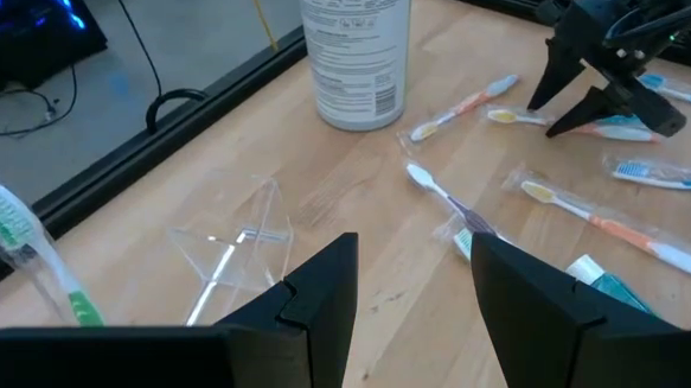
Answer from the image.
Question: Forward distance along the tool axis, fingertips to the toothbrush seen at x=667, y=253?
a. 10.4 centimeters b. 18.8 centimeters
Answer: b

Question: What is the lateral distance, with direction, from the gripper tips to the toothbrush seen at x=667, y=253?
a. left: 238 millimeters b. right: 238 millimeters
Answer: b

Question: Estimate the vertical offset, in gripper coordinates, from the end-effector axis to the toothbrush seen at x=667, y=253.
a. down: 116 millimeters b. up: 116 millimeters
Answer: a

